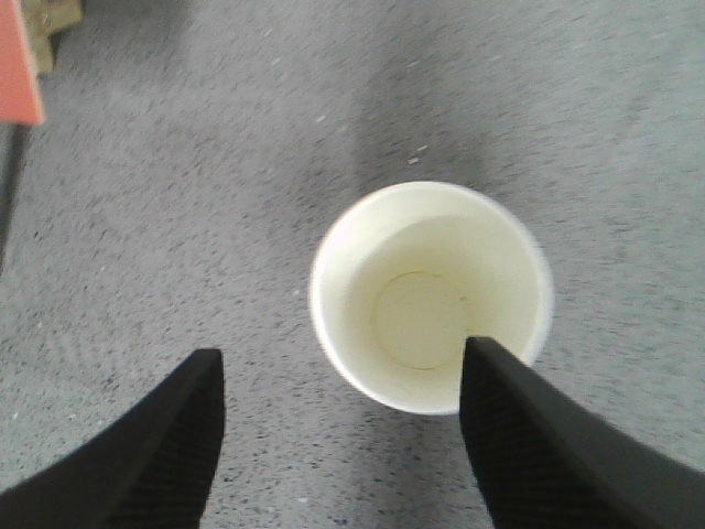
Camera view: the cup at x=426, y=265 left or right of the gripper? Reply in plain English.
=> Pretty sure it's right.
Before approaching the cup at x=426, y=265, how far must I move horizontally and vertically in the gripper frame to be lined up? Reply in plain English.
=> Move 0.052 m to the right and 0.055 m down.
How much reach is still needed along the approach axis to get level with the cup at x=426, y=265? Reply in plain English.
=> That'd be 0.182 m.
